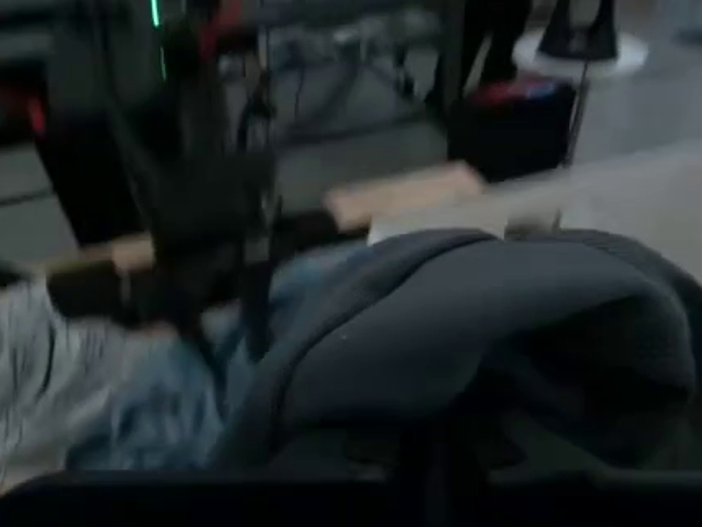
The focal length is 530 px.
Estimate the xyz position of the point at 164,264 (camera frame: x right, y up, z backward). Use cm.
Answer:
(-11.6, -0.1, -33.3)

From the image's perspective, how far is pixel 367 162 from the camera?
2452 mm

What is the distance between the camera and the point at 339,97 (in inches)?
121.07

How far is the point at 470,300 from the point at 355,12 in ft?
8.460

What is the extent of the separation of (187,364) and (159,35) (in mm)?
249

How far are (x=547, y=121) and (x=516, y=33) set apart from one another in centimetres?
64.5

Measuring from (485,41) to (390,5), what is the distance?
47.3 cm

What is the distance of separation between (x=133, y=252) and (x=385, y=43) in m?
2.194

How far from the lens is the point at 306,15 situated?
2.324 metres

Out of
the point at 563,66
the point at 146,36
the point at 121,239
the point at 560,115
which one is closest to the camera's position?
the point at 146,36

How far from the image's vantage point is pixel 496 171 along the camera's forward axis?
2.153 m

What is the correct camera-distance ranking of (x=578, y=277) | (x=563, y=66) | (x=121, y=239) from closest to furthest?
(x=578, y=277) < (x=121, y=239) < (x=563, y=66)

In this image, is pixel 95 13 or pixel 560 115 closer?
pixel 95 13

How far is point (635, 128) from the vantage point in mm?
2665

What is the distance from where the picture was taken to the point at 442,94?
2719mm

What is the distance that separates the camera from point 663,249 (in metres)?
0.425

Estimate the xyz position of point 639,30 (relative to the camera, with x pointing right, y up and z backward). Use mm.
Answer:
(2090, 1691, -3832)

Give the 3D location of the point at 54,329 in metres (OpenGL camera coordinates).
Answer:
(-0.271, -0.061, -0.484)

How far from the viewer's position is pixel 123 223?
81.4cm

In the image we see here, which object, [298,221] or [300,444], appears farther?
[298,221]

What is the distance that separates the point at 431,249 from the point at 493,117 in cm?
206.7

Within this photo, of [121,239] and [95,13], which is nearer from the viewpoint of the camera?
[95,13]

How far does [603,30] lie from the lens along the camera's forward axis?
1.572 metres
